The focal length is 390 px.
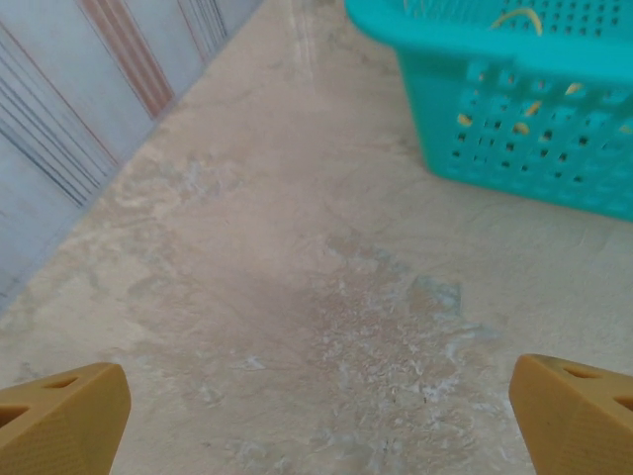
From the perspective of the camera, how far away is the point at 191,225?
0.226 meters

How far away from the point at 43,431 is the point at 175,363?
120mm

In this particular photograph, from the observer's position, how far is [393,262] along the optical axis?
7.68 inches

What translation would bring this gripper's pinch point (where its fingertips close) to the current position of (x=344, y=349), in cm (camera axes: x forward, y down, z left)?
(8.2, 1.8, -1.4)

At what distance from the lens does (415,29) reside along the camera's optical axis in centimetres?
11.9

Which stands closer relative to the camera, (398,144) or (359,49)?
(398,144)

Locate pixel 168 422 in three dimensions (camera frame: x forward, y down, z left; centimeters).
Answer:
(17.0, 8.3, 6.4)

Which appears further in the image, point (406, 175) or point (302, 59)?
point (302, 59)

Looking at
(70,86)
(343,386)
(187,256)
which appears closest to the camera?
(343,386)

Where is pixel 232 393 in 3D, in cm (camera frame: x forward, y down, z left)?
(17.2, 7.1, 3.6)

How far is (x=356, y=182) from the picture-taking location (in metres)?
0.225

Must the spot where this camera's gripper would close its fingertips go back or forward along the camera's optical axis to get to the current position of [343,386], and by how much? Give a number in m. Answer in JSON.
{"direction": "forward", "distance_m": 0.073}

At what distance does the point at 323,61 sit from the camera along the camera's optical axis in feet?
0.949

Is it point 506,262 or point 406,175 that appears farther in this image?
point 406,175

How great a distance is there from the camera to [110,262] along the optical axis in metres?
0.220

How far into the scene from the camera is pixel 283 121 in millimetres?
262

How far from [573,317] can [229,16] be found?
41.9 cm

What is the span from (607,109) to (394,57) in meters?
0.182

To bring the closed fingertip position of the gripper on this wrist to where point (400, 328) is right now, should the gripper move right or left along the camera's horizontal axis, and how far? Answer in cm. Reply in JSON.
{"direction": "right", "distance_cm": 3.9}

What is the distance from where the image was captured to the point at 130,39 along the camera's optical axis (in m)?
0.314

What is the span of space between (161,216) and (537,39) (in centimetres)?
20.4

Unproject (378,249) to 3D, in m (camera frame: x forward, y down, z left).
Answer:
(0.200, 0.008, -0.034)

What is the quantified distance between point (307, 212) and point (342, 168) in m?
0.037

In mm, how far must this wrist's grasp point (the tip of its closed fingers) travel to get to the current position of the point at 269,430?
86

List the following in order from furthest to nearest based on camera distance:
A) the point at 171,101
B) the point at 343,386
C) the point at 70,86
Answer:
1. the point at 171,101
2. the point at 70,86
3. the point at 343,386

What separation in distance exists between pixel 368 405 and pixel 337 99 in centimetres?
19.4

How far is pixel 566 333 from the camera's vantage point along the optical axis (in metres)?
0.165
